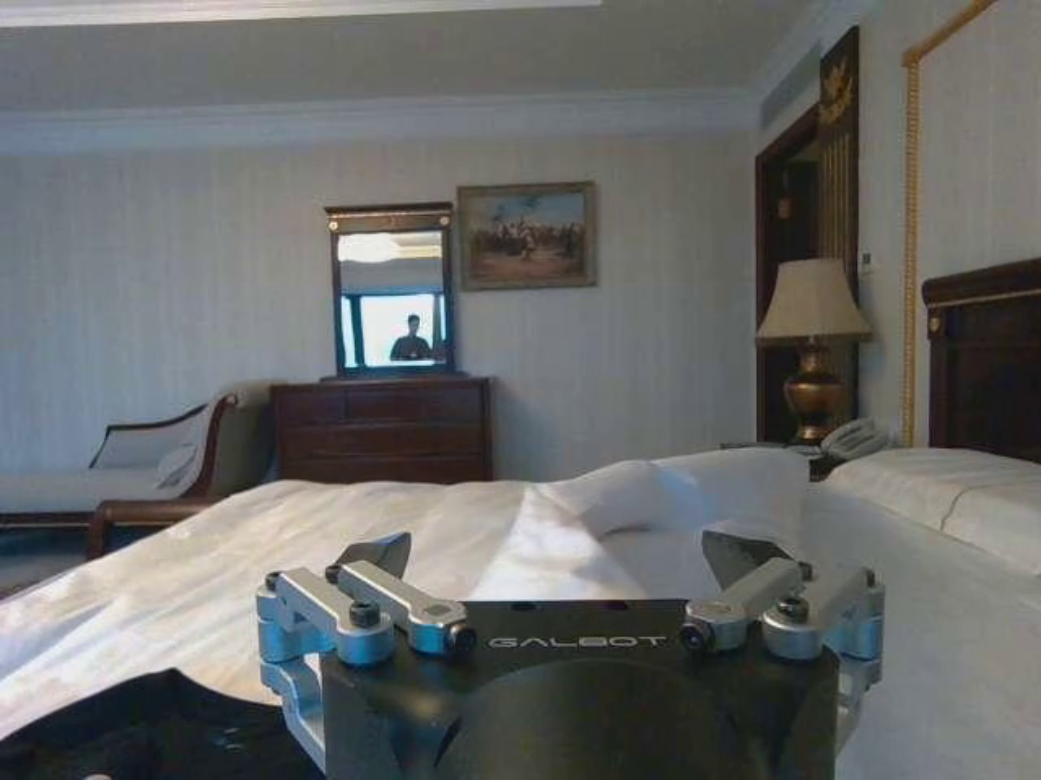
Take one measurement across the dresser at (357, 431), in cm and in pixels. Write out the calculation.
Physical size: about 111.7 cm
Edges: (277, 433), (490, 428)
Size in the image = sqrt((490 - 277)^2 + (433 - 428)^2) = 213 px
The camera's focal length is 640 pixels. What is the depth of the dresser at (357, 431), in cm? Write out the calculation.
Depth = focal length * physical size / size in the image = 640 * 111.7 / 213 = 335.6 cm
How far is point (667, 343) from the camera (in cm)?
377.3
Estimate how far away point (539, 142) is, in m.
3.707
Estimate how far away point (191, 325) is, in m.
3.800
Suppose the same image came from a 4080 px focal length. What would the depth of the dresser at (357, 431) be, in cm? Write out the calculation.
Depth = focal length * physical size / size in the image = 4080 * 111.7 / 213 = 2139.6 cm
